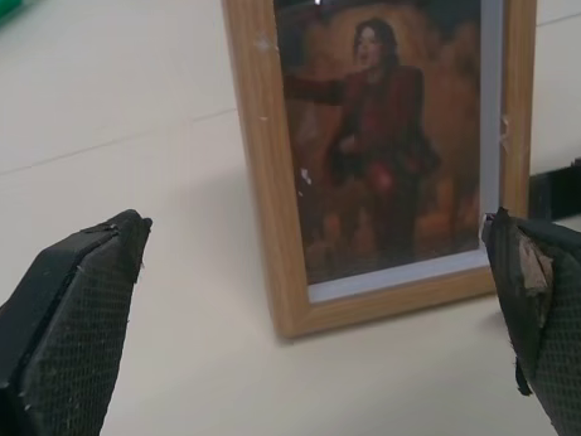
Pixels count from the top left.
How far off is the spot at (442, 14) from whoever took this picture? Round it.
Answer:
18 cm
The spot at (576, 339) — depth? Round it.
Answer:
7 cm
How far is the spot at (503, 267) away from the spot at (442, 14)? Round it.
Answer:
12 cm
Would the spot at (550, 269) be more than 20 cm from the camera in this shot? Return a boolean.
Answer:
false
